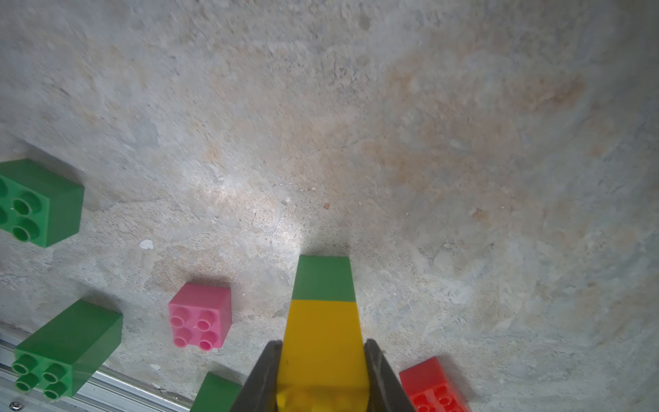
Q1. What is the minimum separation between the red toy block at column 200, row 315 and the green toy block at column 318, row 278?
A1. 52mm

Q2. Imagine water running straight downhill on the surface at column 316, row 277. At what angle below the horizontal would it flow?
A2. 87 deg

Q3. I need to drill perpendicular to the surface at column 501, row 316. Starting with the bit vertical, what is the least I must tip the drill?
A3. 0 deg

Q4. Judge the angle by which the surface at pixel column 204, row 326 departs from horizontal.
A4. 7 deg

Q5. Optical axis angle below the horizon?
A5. 68 deg

